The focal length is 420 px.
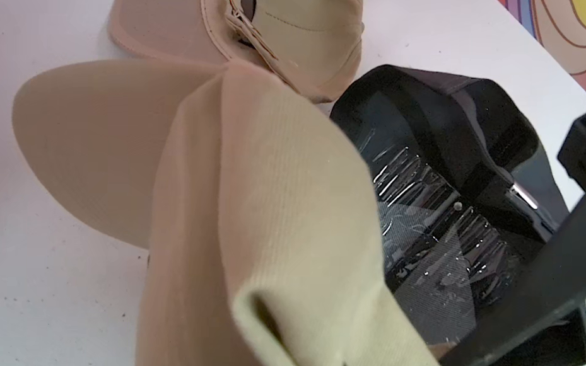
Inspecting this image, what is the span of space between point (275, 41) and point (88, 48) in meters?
0.150

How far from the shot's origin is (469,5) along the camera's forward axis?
1.715ft

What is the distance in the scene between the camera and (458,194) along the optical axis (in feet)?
1.161

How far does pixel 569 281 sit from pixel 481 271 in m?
0.242

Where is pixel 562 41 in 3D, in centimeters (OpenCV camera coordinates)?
(40.3, -19.8, 59.8)

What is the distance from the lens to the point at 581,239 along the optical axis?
107 mm

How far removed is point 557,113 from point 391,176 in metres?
0.311

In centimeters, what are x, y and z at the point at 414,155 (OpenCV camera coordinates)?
(10.3, -2.3, 35.3)

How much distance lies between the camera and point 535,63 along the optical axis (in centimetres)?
53.5

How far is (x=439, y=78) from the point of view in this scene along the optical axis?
0.870ft

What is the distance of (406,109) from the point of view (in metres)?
0.329

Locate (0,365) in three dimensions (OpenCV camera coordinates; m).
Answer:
(-0.162, 0.094, 0.254)

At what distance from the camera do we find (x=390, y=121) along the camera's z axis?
1.082ft

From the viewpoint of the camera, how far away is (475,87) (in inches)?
10.43

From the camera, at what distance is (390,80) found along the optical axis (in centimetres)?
29.5
